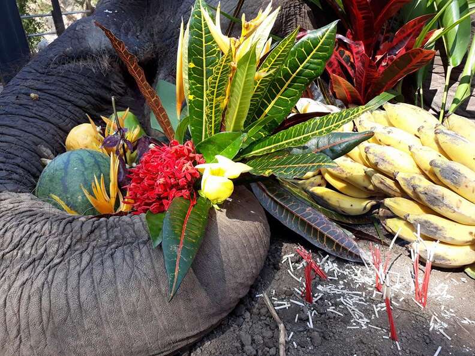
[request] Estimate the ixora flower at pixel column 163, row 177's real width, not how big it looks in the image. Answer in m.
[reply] 0.161 m
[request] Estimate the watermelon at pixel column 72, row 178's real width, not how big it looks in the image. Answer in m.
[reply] 0.171 m
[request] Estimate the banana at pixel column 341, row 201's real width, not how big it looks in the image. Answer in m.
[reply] 0.042 m
